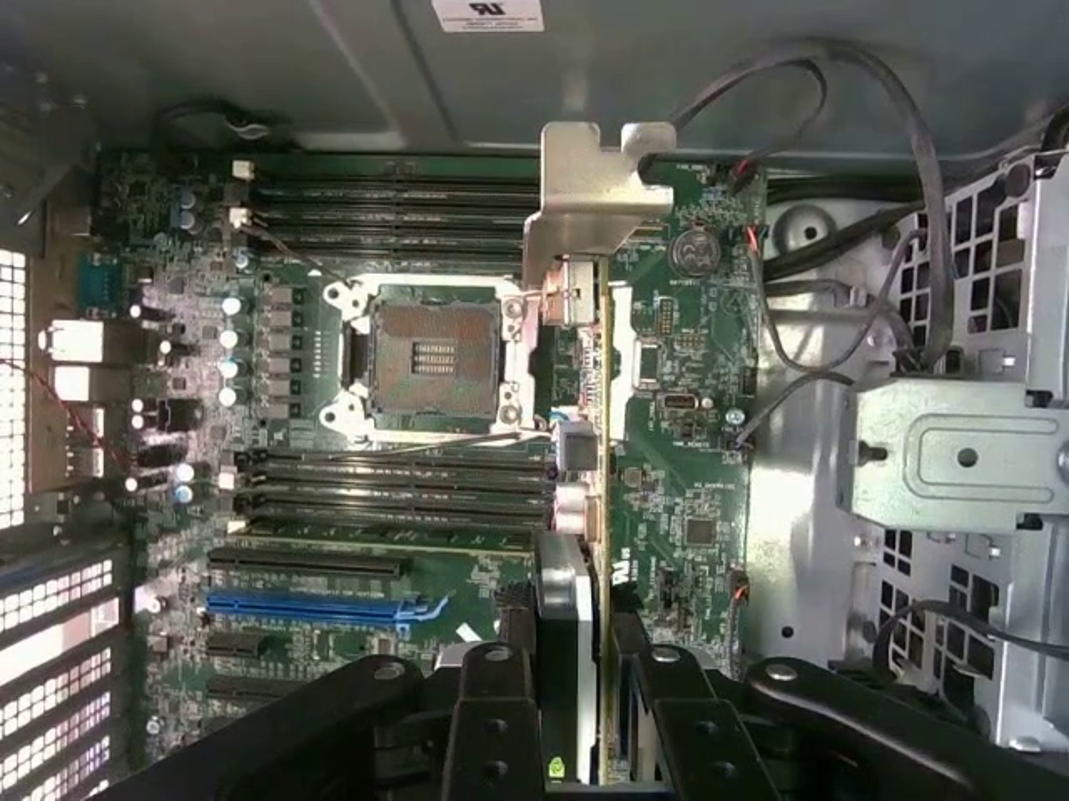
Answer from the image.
Would a rightward swipe starting at the metal drive cage, as seen by the camera, head toward the gpu? Return JSON.
=> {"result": "no"}
Of the two sideways gaps around the metal drive cage, is the gap to the left border the larger one? Return JSON.
=> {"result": "yes"}
Cutting a taut straight cable from the camera to each object, which object, the gpu or the CPU socket, gets the longer cable? Return JSON.
=> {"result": "the CPU socket"}
If the camera fired its flash, would the CPU socket catch more of that light than the gpu? Return JSON.
=> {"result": "no"}
